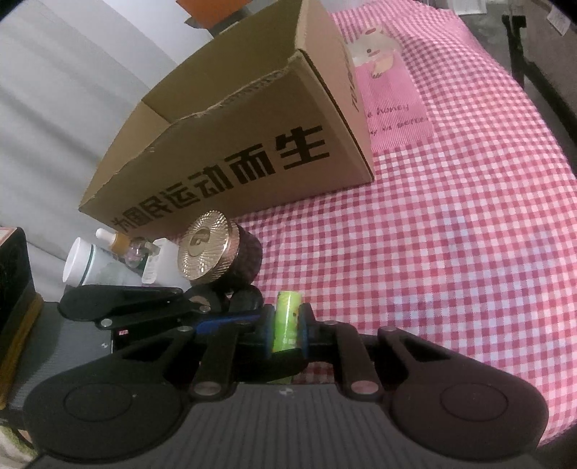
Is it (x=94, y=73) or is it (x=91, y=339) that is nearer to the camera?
(x=91, y=339)

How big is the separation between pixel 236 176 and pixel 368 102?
0.479 feet

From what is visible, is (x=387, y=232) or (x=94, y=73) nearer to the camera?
(x=387, y=232)

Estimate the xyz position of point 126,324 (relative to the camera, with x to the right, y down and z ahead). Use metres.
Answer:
(-0.090, 0.044, 0.127)

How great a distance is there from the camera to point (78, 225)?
931mm

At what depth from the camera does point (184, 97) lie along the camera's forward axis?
33.6 centimetres

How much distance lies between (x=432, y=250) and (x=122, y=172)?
230 mm

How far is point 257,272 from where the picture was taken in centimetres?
20.6

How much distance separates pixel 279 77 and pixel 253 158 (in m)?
0.07

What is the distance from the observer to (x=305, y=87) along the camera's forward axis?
0.380 feet

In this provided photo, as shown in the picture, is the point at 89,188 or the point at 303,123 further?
the point at 89,188

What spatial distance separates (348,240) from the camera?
17.5 cm

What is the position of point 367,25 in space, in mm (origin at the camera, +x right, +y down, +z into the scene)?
(114, -310, 268)

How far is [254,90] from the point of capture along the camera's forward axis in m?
0.12

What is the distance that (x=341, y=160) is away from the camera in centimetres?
16.3

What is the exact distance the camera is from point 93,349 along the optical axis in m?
0.11

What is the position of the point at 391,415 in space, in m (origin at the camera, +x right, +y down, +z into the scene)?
(0.022, 0.035, 0.045)

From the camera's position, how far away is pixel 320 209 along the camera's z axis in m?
0.20

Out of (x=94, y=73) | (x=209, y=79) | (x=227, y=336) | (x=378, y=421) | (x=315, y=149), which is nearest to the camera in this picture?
(x=378, y=421)

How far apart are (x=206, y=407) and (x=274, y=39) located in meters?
0.35

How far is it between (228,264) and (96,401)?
0.473 feet

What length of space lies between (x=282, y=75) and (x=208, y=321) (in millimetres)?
140

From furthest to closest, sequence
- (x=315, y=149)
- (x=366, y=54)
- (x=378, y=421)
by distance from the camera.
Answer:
1. (x=366, y=54)
2. (x=315, y=149)
3. (x=378, y=421)
